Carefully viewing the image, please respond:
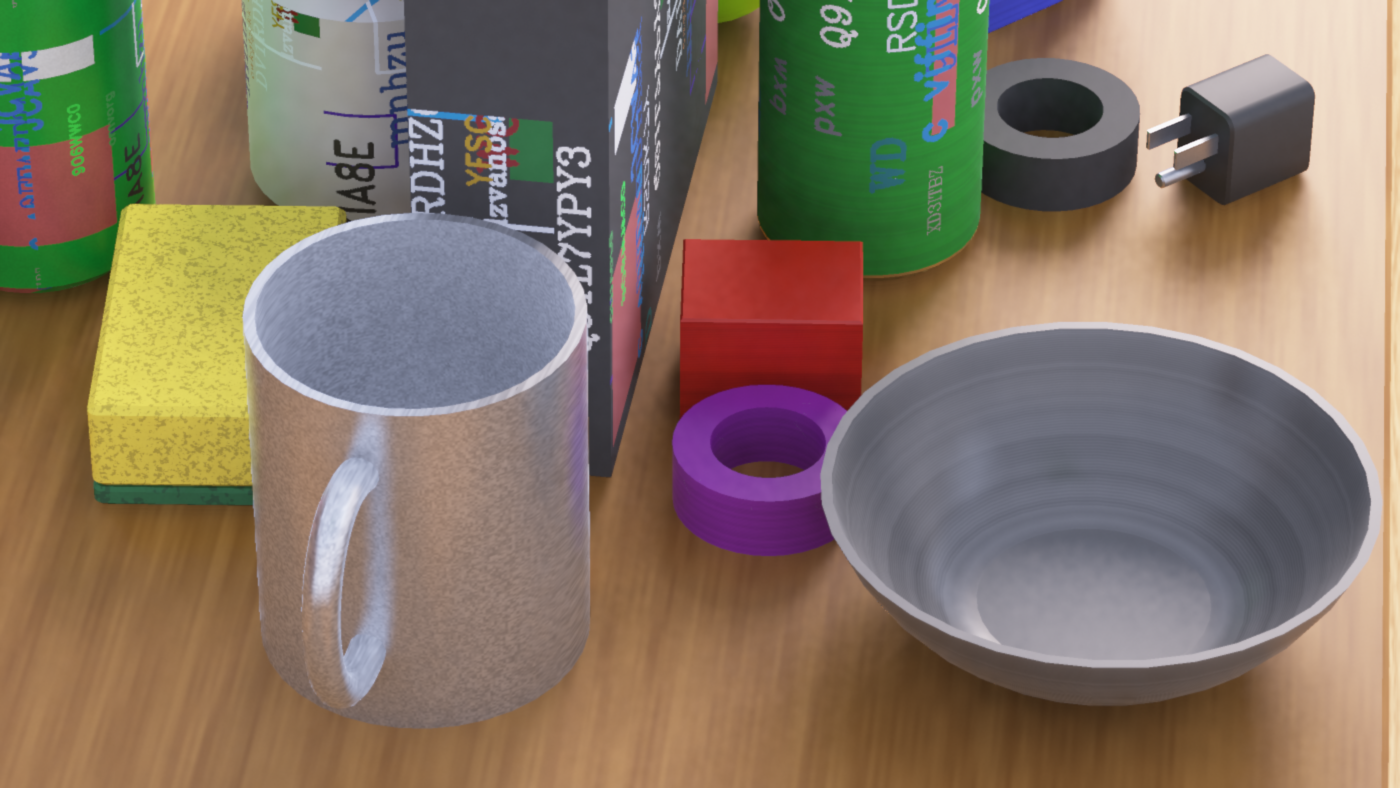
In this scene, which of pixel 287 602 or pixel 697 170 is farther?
pixel 697 170

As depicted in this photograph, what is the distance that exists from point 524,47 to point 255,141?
19.7cm

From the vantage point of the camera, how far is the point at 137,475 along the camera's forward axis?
149.6 cm

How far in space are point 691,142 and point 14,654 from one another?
0.29m

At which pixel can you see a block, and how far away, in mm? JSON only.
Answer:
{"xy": [771, 317], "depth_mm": 1513}

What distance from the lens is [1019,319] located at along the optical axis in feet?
5.16

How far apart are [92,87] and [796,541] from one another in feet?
0.80

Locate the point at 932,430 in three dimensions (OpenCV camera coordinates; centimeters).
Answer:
(6.4, 1.0, 148.8)

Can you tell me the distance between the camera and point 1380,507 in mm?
1435

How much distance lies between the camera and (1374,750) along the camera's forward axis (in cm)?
142.2

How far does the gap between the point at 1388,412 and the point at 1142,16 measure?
0.21 m

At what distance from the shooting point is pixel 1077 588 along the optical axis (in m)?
1.47

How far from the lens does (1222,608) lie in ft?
4.80

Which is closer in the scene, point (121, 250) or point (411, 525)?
point (411, 525)

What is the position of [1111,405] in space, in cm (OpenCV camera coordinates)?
(11.4, 0.3, 150.1)

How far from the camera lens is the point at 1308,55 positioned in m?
1.69

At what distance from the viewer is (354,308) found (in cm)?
144.6
